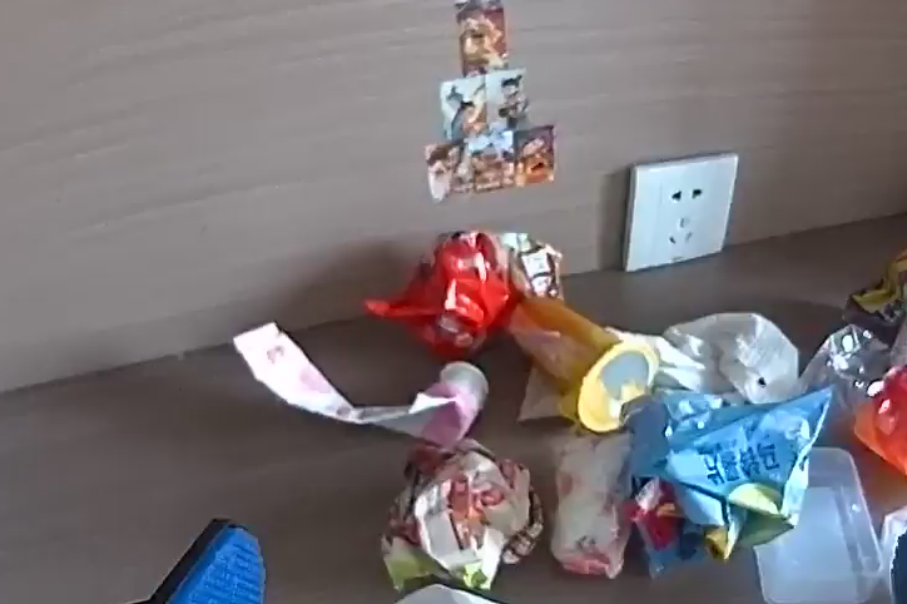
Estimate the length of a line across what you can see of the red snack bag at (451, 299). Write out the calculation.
Actual size ≈ 6.9 cm
Opposite edges: (415, 330), (505, 256)
Size in pixels = √((505 - 415)² + (330 - 256)²) = 117 px
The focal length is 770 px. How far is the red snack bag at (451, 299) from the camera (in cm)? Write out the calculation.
Distance from the camera = focal length · actual size / size in pixels = 770 · 6.9 / 117 = 45.4 cm
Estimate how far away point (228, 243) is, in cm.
43.6
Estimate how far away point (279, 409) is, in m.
0.43
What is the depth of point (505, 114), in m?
0.46
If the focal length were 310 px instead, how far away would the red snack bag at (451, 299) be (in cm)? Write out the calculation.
Distance from the camera = focal length · actual size / size in pixels = 310 · 6.9 / 117 = 18.3 cm
